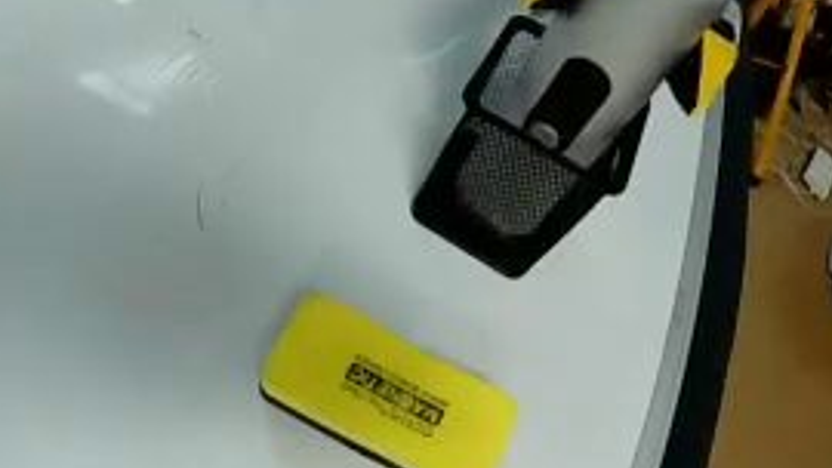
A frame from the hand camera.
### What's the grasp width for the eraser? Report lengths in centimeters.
around 5.0 centimeters

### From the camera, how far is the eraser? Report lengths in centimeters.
around 27.4 centimeters

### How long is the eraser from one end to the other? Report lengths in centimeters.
around 11.1 centimeters

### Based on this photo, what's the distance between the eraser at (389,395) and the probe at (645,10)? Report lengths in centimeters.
around 18.3 centimeters

